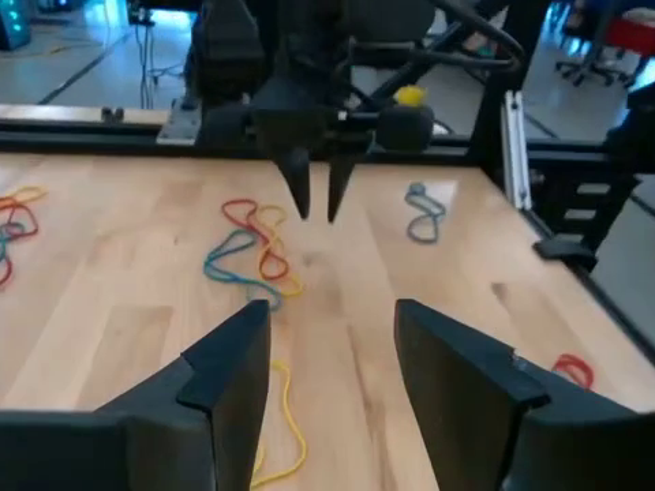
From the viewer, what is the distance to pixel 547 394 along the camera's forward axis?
0.209ft

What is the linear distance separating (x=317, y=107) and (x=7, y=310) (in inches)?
11.20

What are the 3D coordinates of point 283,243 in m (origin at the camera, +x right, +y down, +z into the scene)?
(-0.045, -0.002, 0.441)

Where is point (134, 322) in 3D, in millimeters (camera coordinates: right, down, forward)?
(-151, 60, 332)

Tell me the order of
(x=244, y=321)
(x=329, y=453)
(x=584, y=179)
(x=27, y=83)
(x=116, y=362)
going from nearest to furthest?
(x=244, y=321)
(x=329, y=453)
(x=116, y=362)
(x=584, y=179)
(x=27, y=83)

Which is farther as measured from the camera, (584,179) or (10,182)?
(584,179)

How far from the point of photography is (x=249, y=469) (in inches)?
3.27

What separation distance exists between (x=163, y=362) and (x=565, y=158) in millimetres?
592

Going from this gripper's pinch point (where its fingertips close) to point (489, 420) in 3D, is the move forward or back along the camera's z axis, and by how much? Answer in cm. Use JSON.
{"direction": "back", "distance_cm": 4.2}

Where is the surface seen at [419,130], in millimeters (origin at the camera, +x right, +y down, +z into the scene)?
(66, -83, 326)

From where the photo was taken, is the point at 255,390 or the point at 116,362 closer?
the point at 255,390

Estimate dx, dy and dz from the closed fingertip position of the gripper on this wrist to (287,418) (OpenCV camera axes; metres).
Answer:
(-0.028, 0.091, 0.171)

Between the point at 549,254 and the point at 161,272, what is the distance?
0.378 meters

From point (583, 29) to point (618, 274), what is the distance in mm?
3349

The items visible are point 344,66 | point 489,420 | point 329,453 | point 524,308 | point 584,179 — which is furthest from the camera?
point 584,179

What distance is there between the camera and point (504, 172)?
59.0 cm

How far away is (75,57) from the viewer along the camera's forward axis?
12.302 ft

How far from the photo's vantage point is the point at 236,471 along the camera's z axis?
7.2cm

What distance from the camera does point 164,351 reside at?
313mm

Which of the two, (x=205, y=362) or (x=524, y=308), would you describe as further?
(x=524, y=308)

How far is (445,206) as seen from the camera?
53.5 centimetres

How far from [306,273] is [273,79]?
171mm

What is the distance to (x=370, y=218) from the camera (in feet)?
1.623

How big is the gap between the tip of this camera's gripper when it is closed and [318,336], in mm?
239

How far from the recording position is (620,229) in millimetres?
2177

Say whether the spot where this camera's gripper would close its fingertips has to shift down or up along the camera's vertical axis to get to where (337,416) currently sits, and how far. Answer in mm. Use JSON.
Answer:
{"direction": "down", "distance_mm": 91}

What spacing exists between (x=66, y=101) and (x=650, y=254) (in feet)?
11.318
